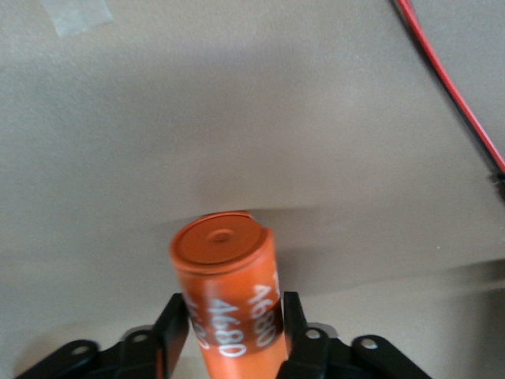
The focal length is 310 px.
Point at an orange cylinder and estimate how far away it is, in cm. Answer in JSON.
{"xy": [223, 253], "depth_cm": 12.6}
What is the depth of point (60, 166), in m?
0.14
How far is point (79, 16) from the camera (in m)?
0.12
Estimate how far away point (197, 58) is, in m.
0.12
